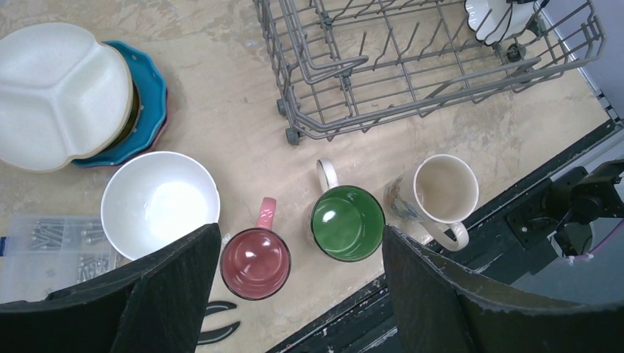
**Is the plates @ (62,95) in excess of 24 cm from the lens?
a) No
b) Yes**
b)

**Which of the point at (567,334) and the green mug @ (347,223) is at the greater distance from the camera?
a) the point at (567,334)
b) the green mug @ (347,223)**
b)

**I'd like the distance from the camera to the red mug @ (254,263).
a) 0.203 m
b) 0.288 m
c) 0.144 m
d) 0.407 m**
d)

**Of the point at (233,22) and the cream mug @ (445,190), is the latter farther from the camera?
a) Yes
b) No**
b)

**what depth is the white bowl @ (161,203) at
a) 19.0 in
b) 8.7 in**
a)

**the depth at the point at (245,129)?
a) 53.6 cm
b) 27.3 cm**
a)

